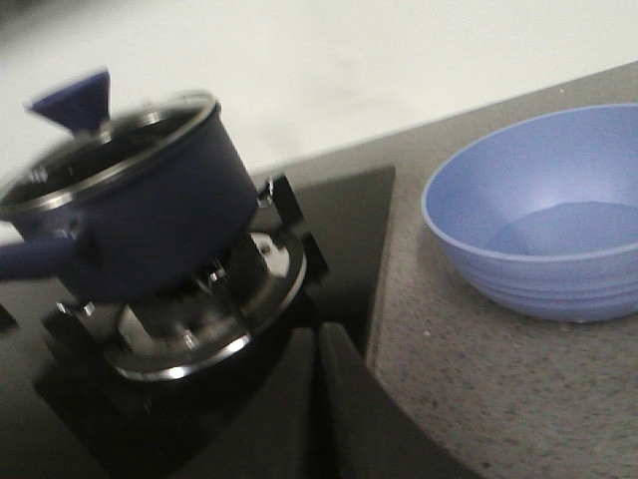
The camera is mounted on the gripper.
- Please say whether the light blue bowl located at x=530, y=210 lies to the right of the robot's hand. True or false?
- true
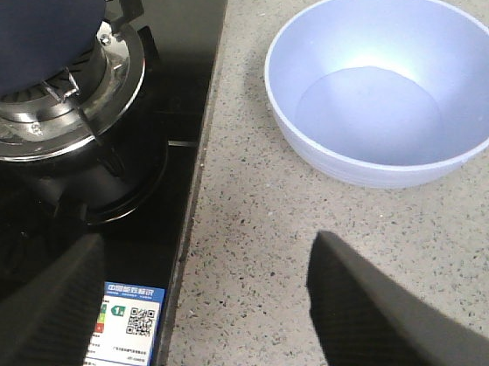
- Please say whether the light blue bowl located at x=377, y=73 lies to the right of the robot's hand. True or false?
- true
